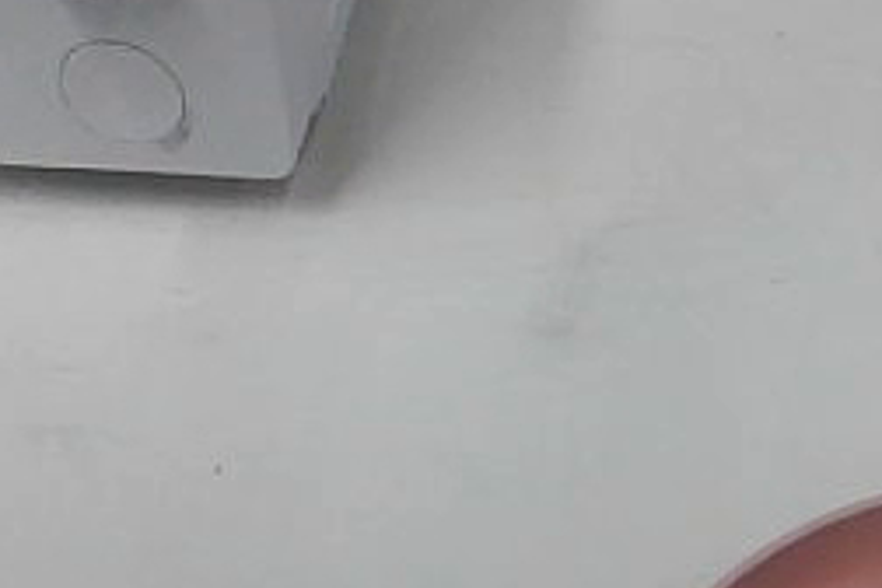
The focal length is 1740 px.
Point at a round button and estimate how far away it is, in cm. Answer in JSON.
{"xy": [120, 85], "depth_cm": 49.7}
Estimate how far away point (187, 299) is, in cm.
51.0
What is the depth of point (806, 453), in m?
0.47
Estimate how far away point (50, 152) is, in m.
0.52
